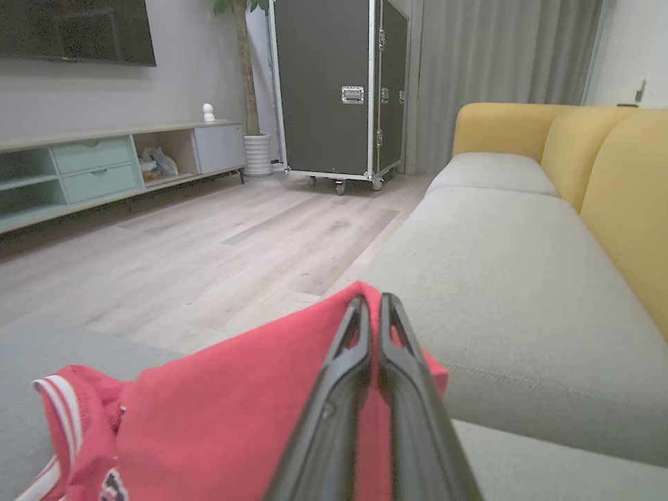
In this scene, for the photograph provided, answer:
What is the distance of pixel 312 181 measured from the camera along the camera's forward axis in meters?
3.102

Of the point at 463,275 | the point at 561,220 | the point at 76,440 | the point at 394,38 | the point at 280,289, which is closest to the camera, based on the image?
the point at 76,440

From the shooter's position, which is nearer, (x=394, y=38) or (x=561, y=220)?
(x=561, y=220)

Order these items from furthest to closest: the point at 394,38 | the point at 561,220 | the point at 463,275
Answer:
the point at 394,38, the point at 561,220, the point at 463,275

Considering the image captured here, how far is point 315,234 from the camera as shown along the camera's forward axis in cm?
191.0

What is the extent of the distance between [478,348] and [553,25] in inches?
129.98

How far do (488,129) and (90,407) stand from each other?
8.457 ft

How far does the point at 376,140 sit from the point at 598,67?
174.1cm

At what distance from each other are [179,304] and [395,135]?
2298 millimetres

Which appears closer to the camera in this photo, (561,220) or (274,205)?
(561,220)

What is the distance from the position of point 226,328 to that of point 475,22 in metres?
3.161

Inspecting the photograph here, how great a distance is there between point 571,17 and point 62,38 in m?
3.433

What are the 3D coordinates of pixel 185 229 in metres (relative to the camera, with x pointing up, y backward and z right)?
(0.114, -2.030, -0.825)

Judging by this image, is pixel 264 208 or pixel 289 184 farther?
pixel 289 184

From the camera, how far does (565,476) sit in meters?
0.265

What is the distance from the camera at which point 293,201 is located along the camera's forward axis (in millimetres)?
2520

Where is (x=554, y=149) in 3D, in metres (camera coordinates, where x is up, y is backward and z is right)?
(0.554, -1.789, 1.203)

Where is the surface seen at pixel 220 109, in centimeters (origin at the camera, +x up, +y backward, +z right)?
(121.6, -319.0, -97.7)

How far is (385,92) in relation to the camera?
254.1cm

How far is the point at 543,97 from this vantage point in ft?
9.300

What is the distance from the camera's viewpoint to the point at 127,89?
8.023ft

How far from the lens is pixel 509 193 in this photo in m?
1.245

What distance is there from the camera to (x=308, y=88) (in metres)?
2.472
